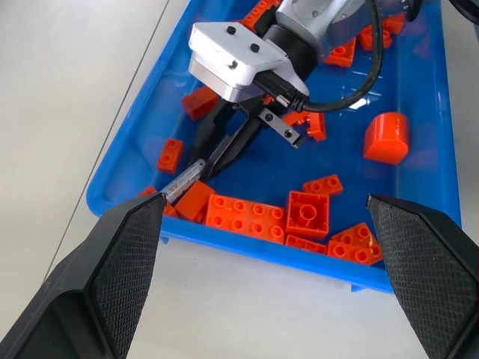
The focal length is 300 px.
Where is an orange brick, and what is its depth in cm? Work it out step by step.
Position in the image: (191, 207)
Opposite edges: (183, 196), (206, 205)
Apparent span = √((206 − 183)² + (205 − 196)²) = 25 px
Real span ≈ 1.9 cm
Distance from the camera = focal length × real span / apparent span = 300 × 1.9 / 25 = 22.8 cm
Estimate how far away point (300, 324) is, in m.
0.204
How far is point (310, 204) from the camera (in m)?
0.222
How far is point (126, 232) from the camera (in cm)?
7.1
